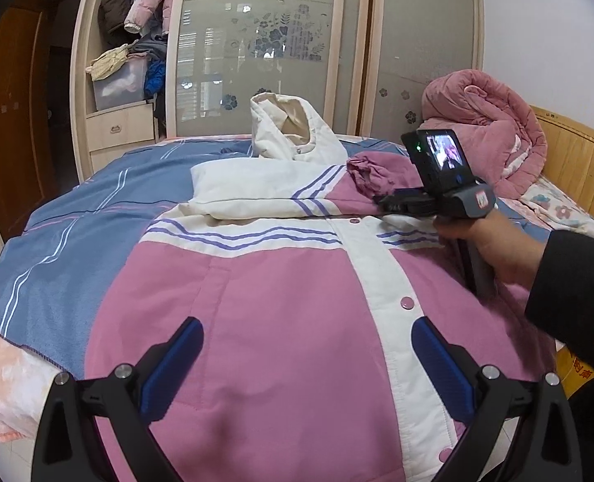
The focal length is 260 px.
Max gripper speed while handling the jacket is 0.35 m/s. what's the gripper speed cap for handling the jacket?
The cap is 0.35 m/s.
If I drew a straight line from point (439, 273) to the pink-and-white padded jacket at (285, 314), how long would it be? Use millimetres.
192
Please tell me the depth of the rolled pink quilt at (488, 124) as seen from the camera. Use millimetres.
746
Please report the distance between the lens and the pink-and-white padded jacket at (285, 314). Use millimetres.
201
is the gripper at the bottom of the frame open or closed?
Open, jaws wide apart
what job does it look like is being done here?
It looks like a hooded jacket is being folded on a bed.
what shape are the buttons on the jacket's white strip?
Small and round
